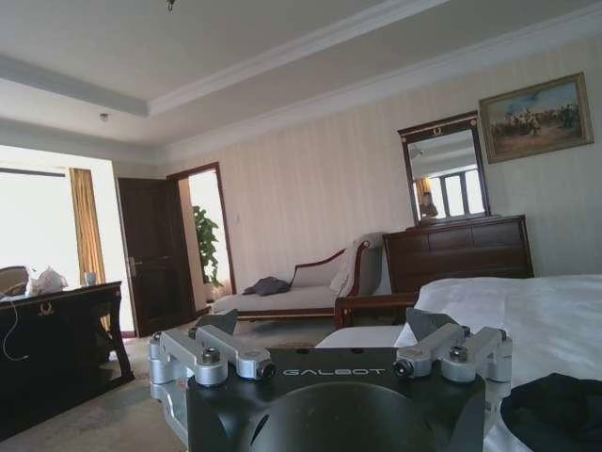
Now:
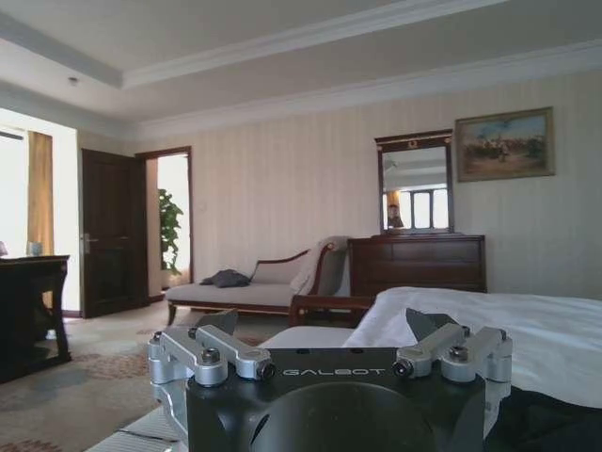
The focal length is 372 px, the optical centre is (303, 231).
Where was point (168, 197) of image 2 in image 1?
[202, 213]
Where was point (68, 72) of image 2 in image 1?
[98, 109]
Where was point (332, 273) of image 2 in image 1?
[371, 270]
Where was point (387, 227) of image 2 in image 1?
[420, 218]
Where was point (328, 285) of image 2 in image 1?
[369, 283]
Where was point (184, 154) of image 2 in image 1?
[213, 170]
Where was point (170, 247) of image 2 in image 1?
[210, 260]
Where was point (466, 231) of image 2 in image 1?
[503, 212]
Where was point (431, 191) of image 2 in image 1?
[462, 174]
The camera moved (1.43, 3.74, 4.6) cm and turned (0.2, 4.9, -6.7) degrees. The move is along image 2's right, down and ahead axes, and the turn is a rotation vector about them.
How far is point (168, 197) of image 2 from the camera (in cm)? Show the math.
Same point in image 1: (202, 213)
Lens distortion: small
Without the rotation = (202, 213) rotated by (-0.2, -4.9, 6.7) degrees = (170, 200)
Shift in y = 200 - 197 = 3 px, too small to triangulate
Depth ≈ 515.2 cm
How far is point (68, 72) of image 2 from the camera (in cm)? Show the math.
Same point in image 1: (98, 109)
Lens distortion: small
Without the rotation = (98, 109) rotated by (-0.2, -4.9, 6.7) degrees = (72, 78)
Shift in y = 78 - 72 = 6 px, too small to triangulate
Depth ≈ 333.5 cm
